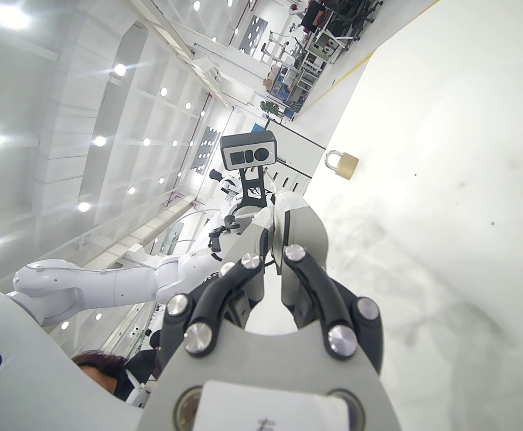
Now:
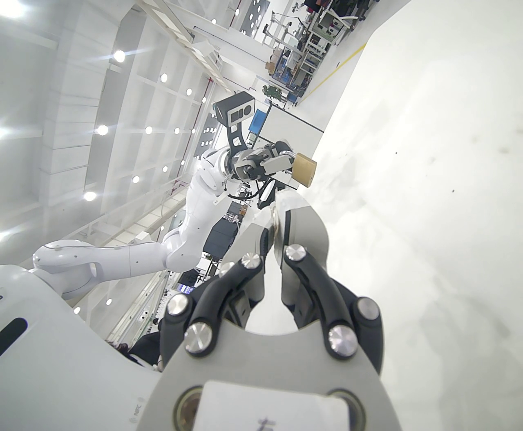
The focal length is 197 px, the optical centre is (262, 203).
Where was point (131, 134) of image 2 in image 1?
[129, 146]
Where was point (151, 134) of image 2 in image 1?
[149, 145]
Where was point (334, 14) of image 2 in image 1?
[330, 34]
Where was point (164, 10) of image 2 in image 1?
[165, 27]
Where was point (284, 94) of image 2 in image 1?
[281, 110]
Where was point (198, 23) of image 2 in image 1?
[198, 41]
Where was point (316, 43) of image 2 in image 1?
[312, 62]
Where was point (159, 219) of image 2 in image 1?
[153, 231]
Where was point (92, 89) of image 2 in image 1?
[91, 100]
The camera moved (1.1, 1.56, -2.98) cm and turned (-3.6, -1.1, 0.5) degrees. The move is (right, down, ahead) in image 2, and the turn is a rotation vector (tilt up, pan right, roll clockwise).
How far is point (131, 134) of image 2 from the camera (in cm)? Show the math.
In image 1: (129, 146)
Lens distortion: too large to triangulate
Estimated depth ~ 399.6 cm
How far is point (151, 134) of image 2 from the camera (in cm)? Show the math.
In image 1: (149, 145)
Lens distortion: small
Corrected for the turn = (149, 145) rotated by (3.6, 1.1, -0.5) degrees = (151, 133)
Disparity in y = 133 - 134 = -1 px, too small to triangulate
Estimated depth ~ 453.8 cm
